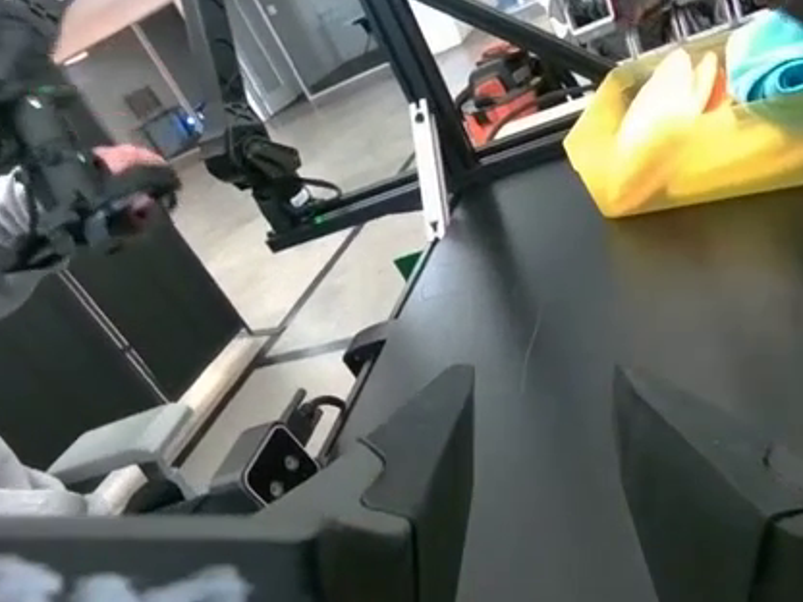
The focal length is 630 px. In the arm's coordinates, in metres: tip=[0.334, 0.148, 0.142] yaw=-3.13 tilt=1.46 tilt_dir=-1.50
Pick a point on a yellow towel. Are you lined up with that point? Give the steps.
Yellow towel: pixel (684, 122)
Going straight down, the gripper lands: below the picture
Gap right in the picture ≈ 0.097 m
Gap up in the picture ≈ 0.325 m
Picture right, in the arm's axes = (cos(yaw), sin(yaw)) = (cos(-3.13), sin(-3.13)) = (-1.000, -0.012)
Picture up, in the arm's axes = (-sin(yaw), cos(yaw)) = (0.012, -1.000)
Move = gap right × picture right + gap up × picture up = 0.097 × (-1.000, -0.012) + 0.325 × (0.012, -1.000) = (-0.093, -0.326) m
Goal = tip + move = (0.334, 0.148) + (-0.093, -0.326) = (0.241, -0.178) m
Length of the move = √((-0.093)² + (-0.326)²) = 0.339 m
Lined up (within 0.02 m)? 0.339 ≥ 0.02, so no
